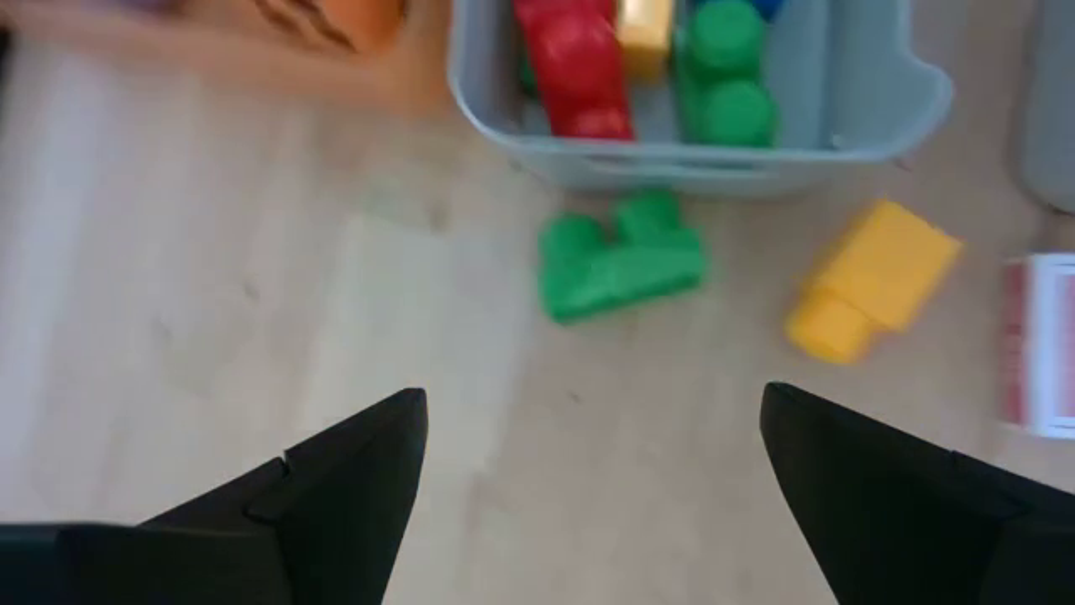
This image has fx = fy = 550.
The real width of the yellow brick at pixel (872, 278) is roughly 3.5 centimeters.
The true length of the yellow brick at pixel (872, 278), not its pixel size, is 5.9 centimeters.
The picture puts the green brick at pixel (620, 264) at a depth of 20.2 centimeters.
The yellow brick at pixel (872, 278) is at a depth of 18.9 centimeters.
